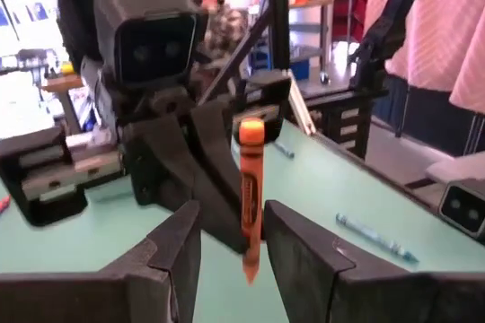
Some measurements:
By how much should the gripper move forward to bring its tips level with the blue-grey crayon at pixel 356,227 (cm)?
About 18.8cm.
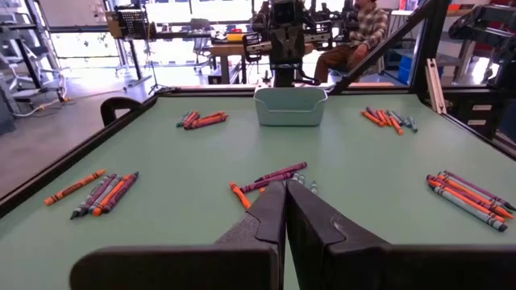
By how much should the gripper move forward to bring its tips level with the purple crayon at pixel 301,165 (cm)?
About 28.1cm.
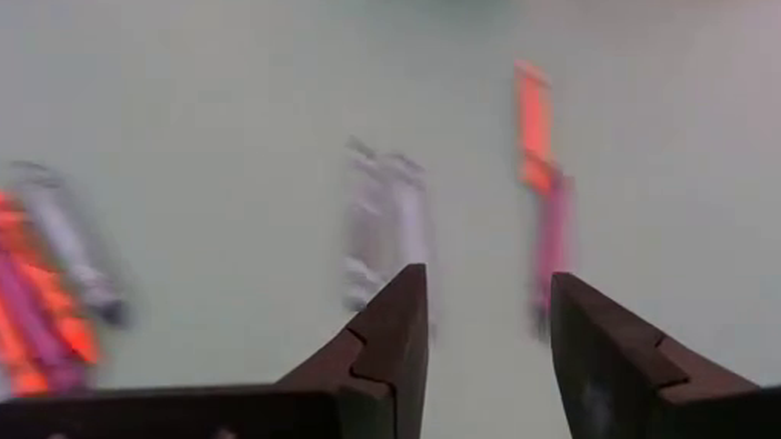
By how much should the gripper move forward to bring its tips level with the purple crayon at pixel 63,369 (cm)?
About 4.2cm.
